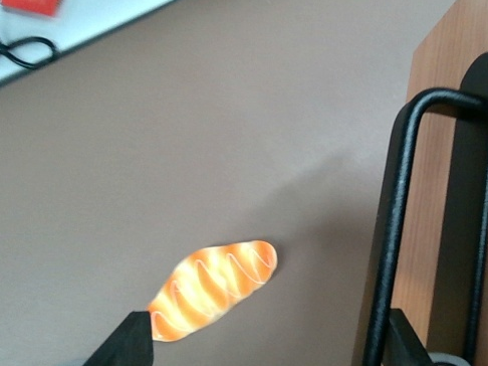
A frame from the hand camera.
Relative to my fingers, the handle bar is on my right.
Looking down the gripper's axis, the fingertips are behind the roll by 19.6 centimetres.
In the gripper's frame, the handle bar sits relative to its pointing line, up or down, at 3.6 centimetres up.
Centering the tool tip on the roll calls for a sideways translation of 6.1 centimetres to the left.
